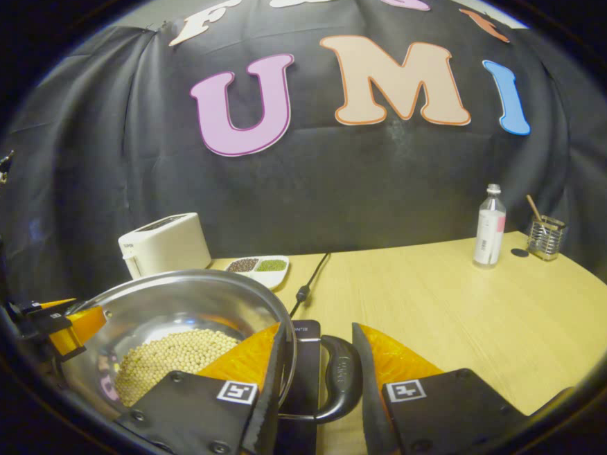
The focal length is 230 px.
Q1. Say whether the point at (372, 377) sits closer to the lens than the point at (494, 161) does. Reply YES or NO.
A1. YES

Q2. Depth-wise, the point at (366, 265) or the point at (324, 306): which comes first?
A2. The point at (324, 306)

Q3. quick q: the point at (282, 284) under 190 mm from the cam? Reply YES or NO.
A3. NO

Q4. distance from camera to the point at (275, 309)? In mm, please. No need to be exact.
A4. 170 mm

Q5. Looking at this photo, what's the depth of the point at (196, 299)? In mm, please. No need to be exact.
A5. 233 mm

Q6. Now find how far the point at (494, 161) is from the point at (275, 309). In mm, please. No need to be exact.
A6. 670 mm

